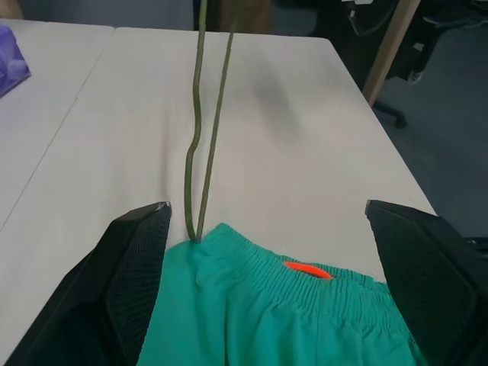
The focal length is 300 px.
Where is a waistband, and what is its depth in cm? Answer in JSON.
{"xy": [351, 297], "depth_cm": 19.8}
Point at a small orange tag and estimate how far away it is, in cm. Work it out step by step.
Position in the image: (310, 270)
Edges: (286, 262), (332, 277)
Apparent size = sqrt((332 - 286)**2 + (277 - 262)**2) = 48 px
True size ~ 3.4 cm
Depth = focal length * true size / apparent size = 300 * 3.4 / 48 = 21.2 cm
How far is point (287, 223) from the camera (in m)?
0.263
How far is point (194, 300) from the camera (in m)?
0.185
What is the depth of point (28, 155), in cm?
29.4
